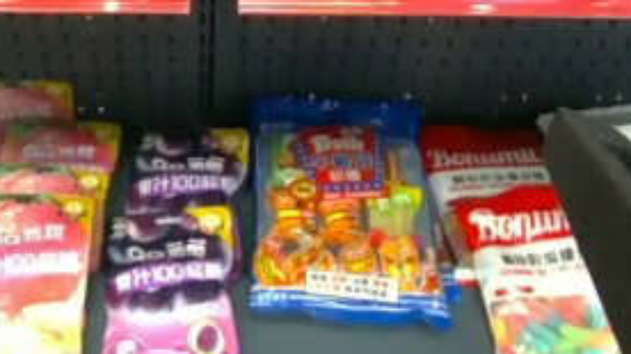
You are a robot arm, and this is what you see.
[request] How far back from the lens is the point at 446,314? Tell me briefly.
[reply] Close to 0.605m.
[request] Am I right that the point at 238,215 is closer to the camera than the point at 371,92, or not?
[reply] Yes.
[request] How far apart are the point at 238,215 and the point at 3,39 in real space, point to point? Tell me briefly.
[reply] Close to 0.273m.
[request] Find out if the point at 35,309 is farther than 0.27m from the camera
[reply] Yes.
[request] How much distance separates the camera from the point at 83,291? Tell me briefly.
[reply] The depth is 0.559m.
